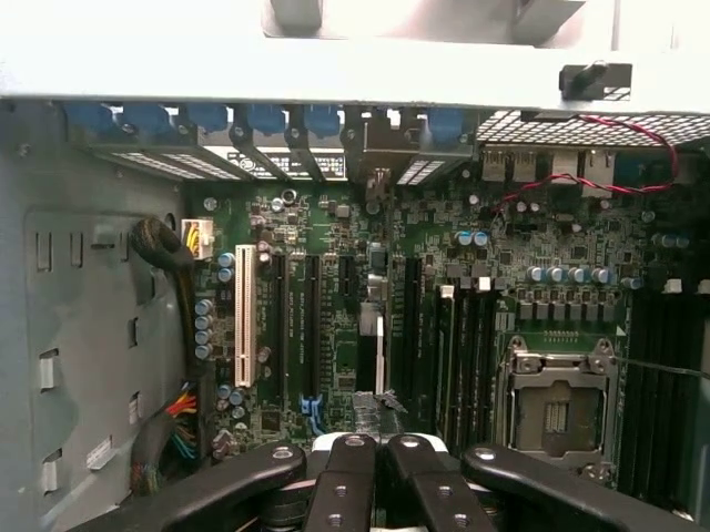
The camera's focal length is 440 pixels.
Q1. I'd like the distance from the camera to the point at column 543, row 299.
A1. approximately 272 mm

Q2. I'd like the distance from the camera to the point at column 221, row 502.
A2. approximately 85 mm

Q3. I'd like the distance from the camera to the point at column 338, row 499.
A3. approximately 81 mm

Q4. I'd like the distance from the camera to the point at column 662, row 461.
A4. approximately 278 mm

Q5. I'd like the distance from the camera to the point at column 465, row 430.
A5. approximately 276 mm

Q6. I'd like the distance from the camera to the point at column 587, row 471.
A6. approximately 277 mm

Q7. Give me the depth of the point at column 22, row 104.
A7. approximately 139 mm

